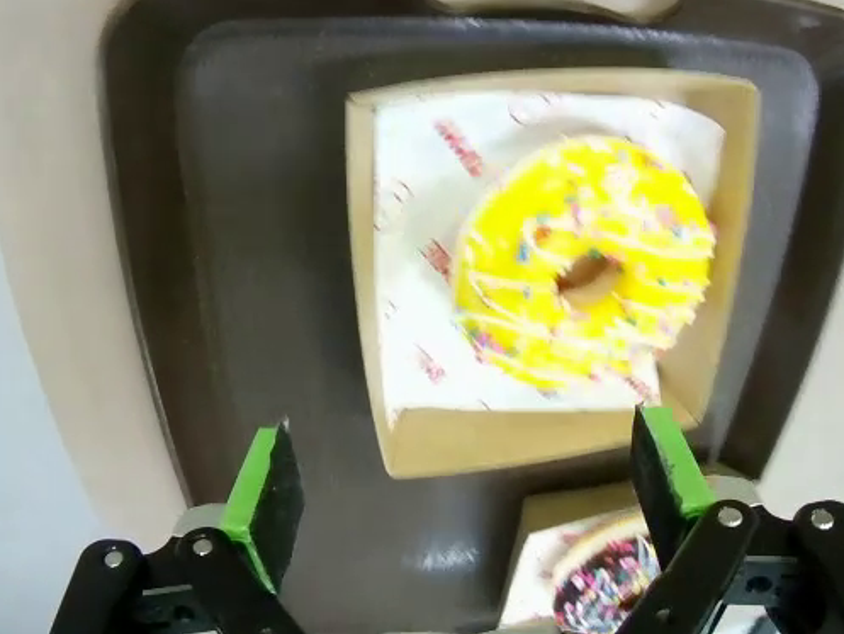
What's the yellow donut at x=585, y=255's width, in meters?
0.09 m.
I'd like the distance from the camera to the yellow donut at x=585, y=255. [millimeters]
208 mm.
